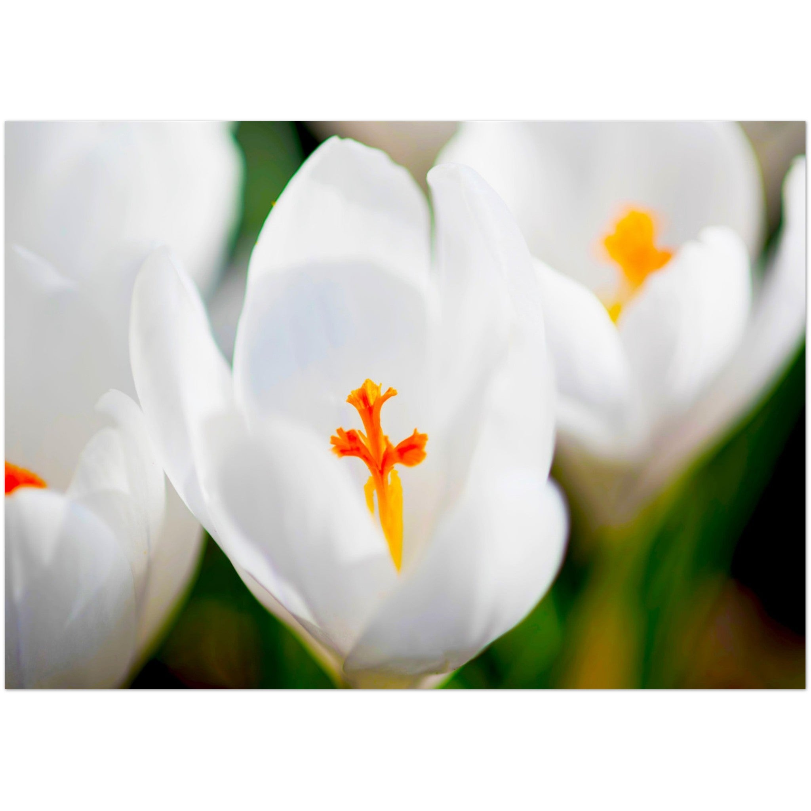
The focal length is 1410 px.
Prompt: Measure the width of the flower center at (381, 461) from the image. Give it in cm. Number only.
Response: 0.8

